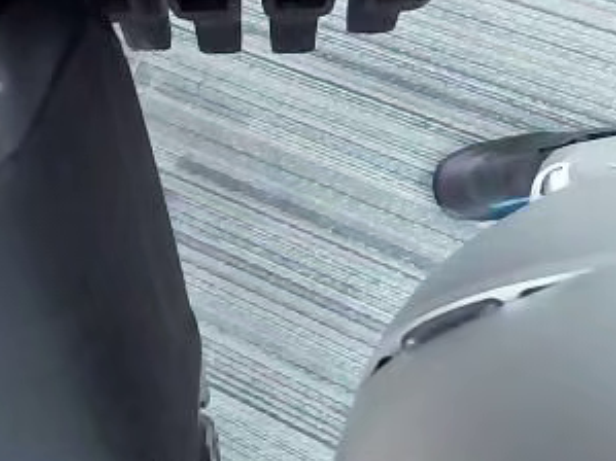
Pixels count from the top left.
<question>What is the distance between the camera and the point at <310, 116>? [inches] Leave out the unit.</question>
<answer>23.1</answer>
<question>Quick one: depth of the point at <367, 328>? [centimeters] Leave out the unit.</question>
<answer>61.0</answer>
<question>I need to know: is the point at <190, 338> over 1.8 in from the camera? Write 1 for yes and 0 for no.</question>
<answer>1</answer>
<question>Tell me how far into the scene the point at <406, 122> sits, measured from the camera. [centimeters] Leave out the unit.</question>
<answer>57.9</answer>
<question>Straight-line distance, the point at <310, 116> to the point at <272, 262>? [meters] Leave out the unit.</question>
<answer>0.147</answer>
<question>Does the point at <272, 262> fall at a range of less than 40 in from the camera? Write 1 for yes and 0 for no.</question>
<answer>1</answer>
